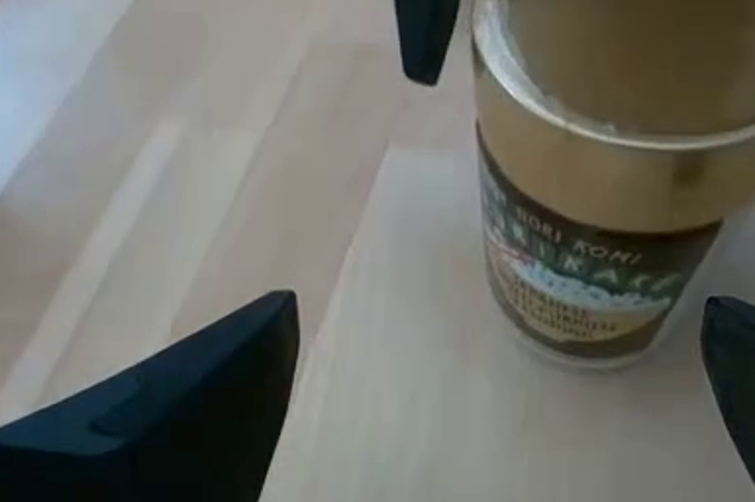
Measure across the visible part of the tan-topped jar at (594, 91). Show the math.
Real size: about 5.4 cm
Edges: (474, 7), (750, 201)
Size in the image = sqrt((750 - 474)^2 + (201 - 7)^2) = 337 px
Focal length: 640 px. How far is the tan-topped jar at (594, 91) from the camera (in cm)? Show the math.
Depth = focal length * real size / size in the image = 640 * 5.4 / 337 = 10.3 cm
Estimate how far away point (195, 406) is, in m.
0.070
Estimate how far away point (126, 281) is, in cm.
21.2
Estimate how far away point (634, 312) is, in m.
0.132
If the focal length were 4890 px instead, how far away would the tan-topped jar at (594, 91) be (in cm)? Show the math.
Depth = focal length * real size / size in the image = 4890 * 5.4 / 337 = 78.4 cm
